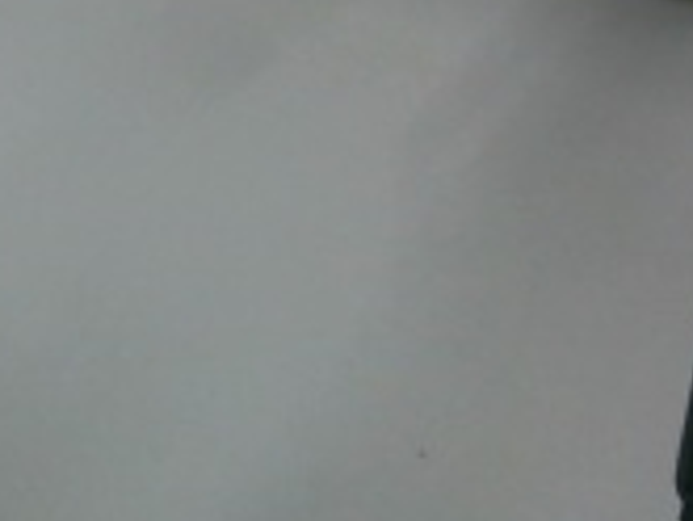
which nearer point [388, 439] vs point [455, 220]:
point [388, 439]
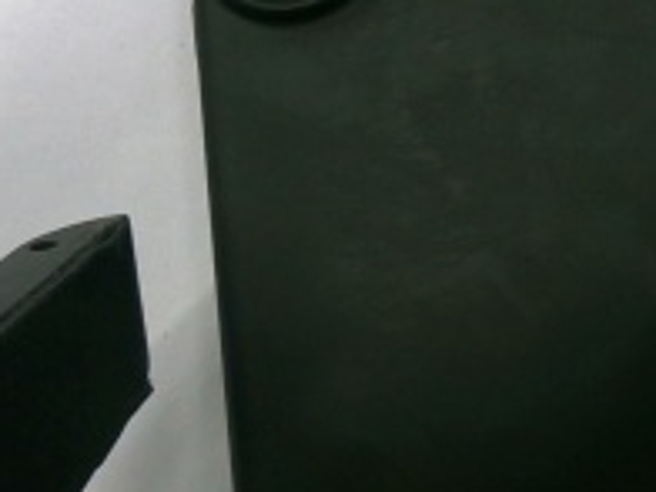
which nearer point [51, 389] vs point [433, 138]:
point [51, 389]
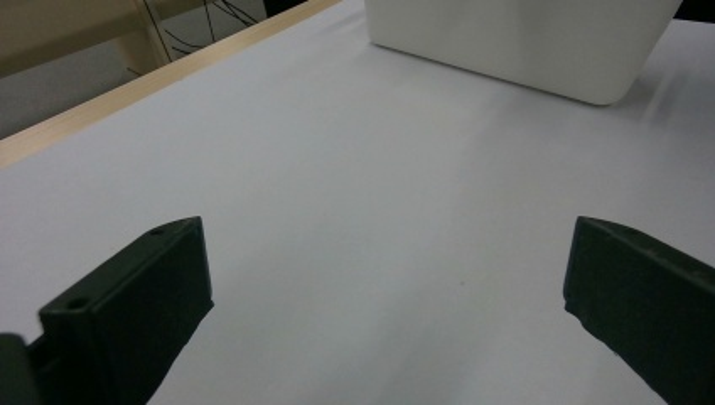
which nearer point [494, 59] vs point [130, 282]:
point [130, 282]
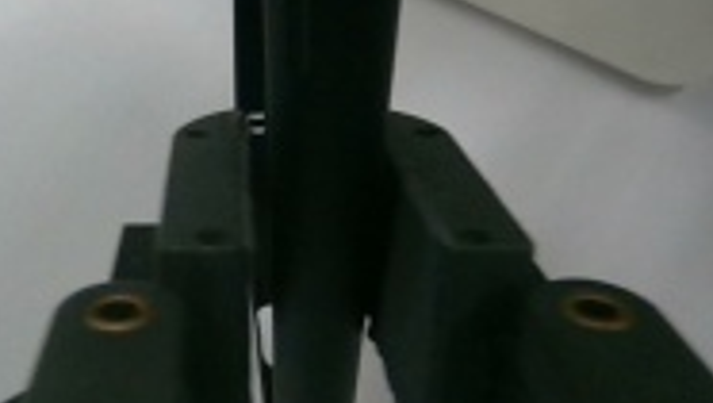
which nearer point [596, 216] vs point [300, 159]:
point [300, 159]
